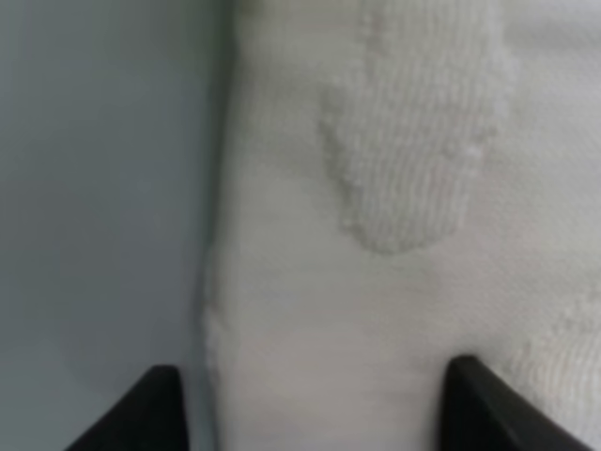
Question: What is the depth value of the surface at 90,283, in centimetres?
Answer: 11.2 centimetres.

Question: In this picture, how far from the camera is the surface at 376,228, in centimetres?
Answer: 10.2 centimetres.

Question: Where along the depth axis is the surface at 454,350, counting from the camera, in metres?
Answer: 0.110 metres.

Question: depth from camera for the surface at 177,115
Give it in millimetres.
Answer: 102 millimetres.

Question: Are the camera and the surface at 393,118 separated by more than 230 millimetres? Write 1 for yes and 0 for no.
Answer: 0

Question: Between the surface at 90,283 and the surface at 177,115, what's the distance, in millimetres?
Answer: 38 millimetres.

